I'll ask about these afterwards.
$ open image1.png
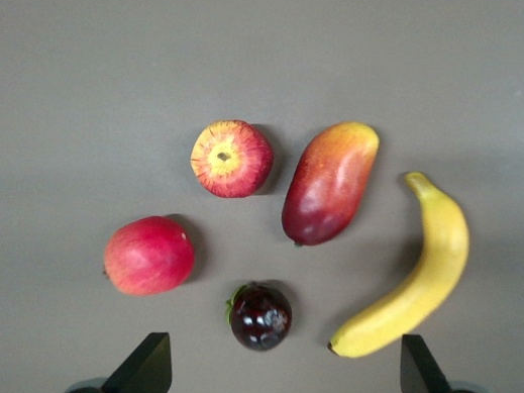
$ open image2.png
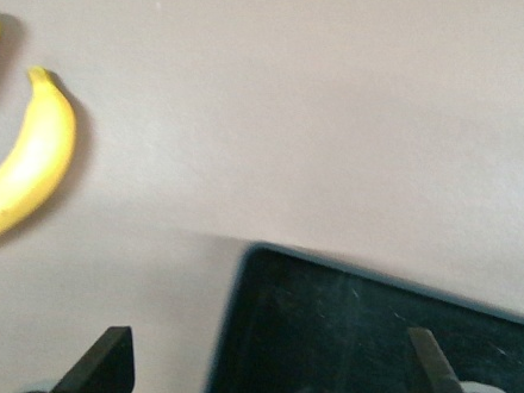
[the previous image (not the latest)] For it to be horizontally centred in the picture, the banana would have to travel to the left.
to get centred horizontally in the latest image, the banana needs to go right.
